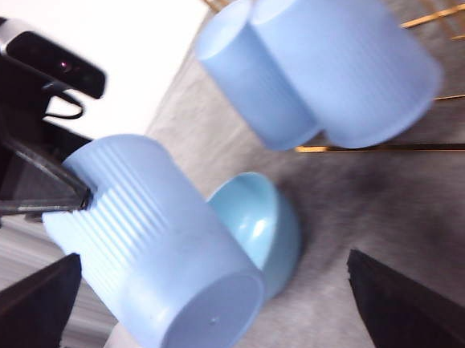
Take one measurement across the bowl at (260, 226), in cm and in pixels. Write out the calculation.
Actual span ~ 10.1 cm
Opposite edges: (234, 177), (291, 275)
Apparent span = sqrt((291 - 234)**2 + (275 - 177)**2) = 113 px
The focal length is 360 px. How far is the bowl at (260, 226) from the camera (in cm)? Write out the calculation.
Depth = focal length * actual span / apparent span = 360 * 10.1 / 113 = 32.2 cm
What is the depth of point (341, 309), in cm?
25.3
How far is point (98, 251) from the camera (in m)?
0.18
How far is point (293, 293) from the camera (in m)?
0.29
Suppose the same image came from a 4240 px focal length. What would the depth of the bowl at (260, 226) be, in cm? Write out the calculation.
Depth = focal length * actual span / apparent span = 4240 * 10.1 / 113 = 379.0 cm
